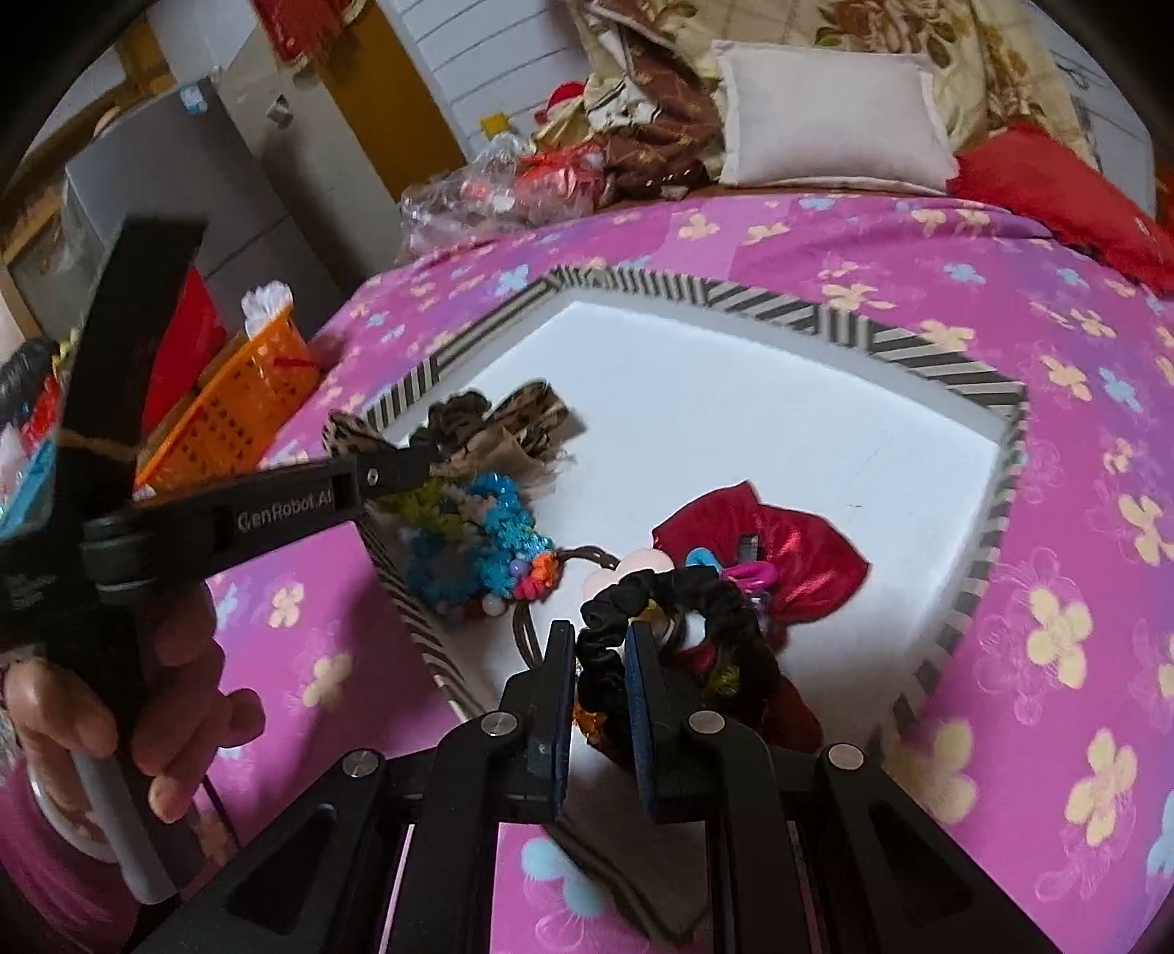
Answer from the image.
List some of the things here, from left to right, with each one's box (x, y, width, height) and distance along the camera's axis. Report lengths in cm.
1. orange plastic basket: [136, 308, 185, 184], 40.8 cm
2. white tray: [366, 268, 661, 483], 22.9 cm
3. blue beaded hair tie: [393, 473, 165, 143], 19.6 cm
4. clear plastic bag: [399, 133, 204, 130], 69.6 cm
5. brown fabric scrunchie: [411, 381, 158, 105], 21.3 cm
6. red satin bow: [653, 482, 216, 147], 13.3 cm
7. pink hair tie: [721, 561, 58, 33], 12.6 cm

